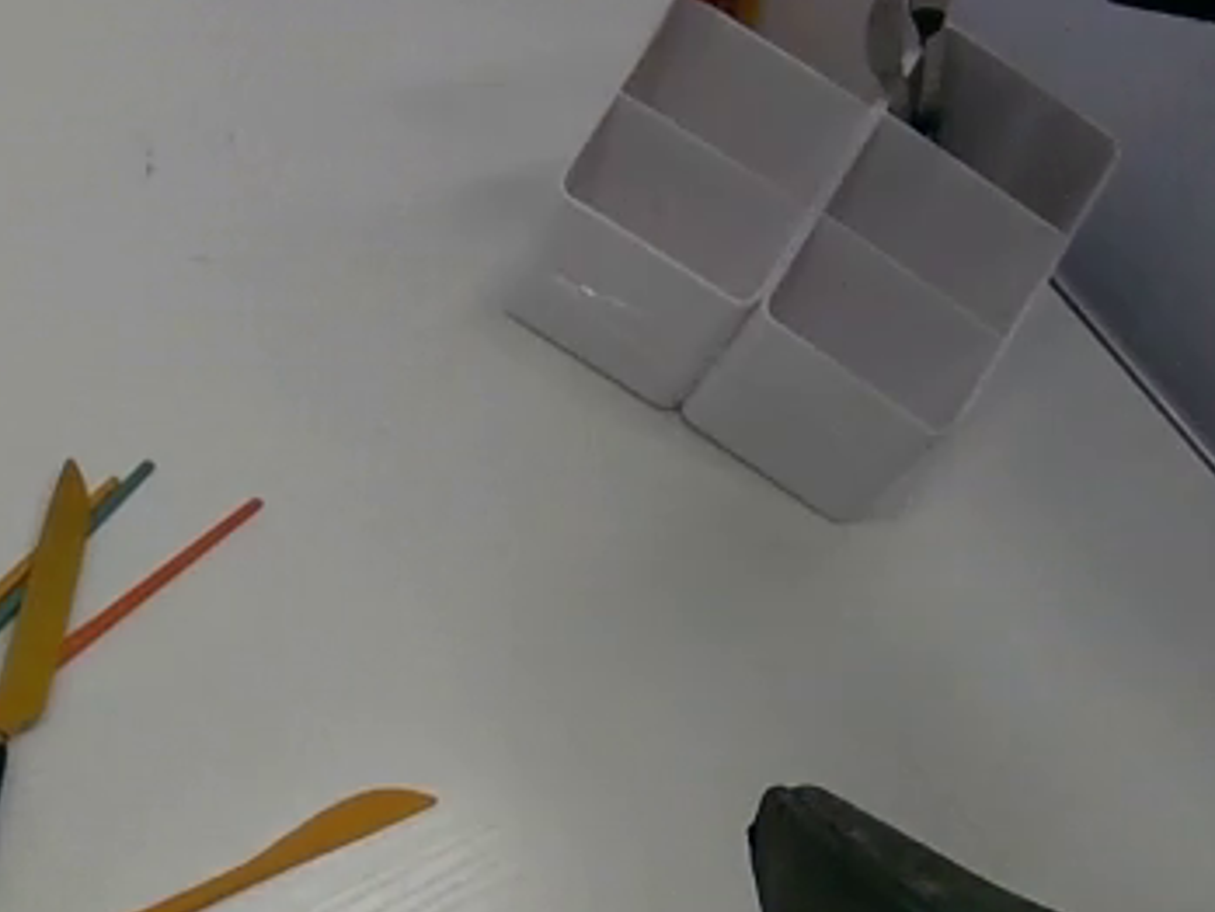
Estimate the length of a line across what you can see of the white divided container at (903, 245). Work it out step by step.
Actual size: about 18.5 cm
Edges: (615, 105), (1005, 341)
Size in the image = sqrt((1005 - 615)^2 + (341 - 105)^2) = 456 px
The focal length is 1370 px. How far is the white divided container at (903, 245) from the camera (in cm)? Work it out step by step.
Depth = focal length * actual size / size in the image = 1370 * 18.5 / 456 = 55.6 cm
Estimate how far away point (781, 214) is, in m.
0.55
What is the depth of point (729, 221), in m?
0.56
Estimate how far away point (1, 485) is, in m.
0.48
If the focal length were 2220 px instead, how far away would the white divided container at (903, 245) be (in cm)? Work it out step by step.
Depth = focal length * actual size / size in the image = 2220 * 18.5 / 456 = 90.1 cm
